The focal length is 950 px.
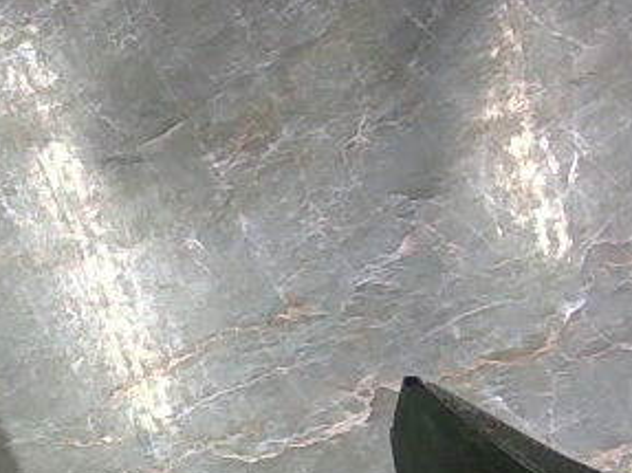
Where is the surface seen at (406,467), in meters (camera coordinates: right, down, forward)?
(0.013, 0.036, 0.148)

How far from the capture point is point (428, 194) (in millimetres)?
209

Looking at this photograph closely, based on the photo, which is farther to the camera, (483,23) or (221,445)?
(221,445)

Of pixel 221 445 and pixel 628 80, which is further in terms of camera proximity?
pixel 221 445

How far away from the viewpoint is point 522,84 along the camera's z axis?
201 millimetres

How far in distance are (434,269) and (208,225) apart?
0.165 ft

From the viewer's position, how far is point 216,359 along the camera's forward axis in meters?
0.223

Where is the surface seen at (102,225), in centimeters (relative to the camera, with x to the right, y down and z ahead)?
(-4.9, -0.3, 21.2)

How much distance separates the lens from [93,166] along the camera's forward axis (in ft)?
0.679

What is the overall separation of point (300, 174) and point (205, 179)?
0.067ft

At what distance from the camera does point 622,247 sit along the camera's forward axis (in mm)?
213

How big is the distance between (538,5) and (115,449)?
139 mm

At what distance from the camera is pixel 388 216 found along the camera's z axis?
0.691ft

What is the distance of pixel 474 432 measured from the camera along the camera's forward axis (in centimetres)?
12.2

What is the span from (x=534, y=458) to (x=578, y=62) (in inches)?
4.26

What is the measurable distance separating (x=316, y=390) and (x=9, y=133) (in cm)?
9.2

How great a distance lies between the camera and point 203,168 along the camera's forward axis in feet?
0.679

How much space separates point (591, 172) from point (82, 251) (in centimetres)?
10.9

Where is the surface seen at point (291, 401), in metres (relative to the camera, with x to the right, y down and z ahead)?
(-0.006, 0.039, 0.227)

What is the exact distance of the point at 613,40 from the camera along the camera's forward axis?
0.650 ft

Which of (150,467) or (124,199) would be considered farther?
(150,467)
